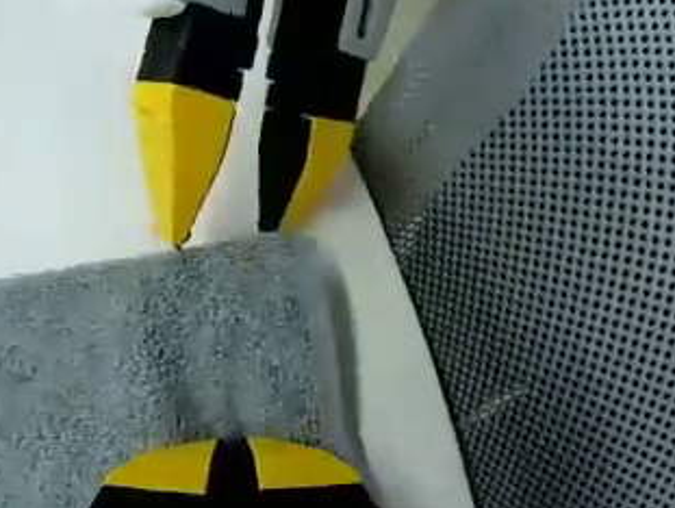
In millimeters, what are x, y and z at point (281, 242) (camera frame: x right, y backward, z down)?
(-19, -156, -4)

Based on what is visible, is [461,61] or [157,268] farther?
[461,61]

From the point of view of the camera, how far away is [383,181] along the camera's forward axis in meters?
0.20

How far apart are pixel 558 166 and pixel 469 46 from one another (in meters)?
0.05

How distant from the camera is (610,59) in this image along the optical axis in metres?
0.12

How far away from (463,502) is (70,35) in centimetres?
30.0

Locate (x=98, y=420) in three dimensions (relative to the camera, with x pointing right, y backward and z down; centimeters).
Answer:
(-6.8, -11.5, 5.0)

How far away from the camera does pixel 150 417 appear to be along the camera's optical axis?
0.12 m

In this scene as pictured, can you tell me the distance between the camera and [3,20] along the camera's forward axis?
22.3cm

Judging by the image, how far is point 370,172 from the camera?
0.669 ft

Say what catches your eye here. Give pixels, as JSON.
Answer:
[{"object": "mesh chair", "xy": [658, 202]}]

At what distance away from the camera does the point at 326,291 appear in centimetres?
15.7

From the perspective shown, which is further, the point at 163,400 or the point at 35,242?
the point at 35,242

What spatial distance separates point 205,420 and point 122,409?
0.03 metres

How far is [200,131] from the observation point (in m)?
0.12

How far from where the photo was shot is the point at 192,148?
0.12 meters

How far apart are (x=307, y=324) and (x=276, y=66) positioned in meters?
0.08
